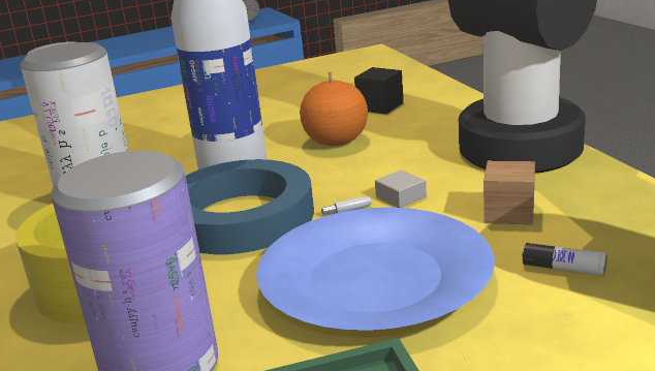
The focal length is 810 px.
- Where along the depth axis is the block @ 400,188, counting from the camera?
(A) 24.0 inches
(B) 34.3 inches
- A
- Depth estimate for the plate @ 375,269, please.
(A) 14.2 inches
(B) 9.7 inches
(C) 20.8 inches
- C
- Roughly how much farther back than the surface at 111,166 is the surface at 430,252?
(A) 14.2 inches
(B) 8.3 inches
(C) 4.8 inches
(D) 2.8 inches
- C
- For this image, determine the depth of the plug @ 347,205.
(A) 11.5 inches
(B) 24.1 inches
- B
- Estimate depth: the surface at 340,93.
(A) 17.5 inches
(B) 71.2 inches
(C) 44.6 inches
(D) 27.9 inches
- D
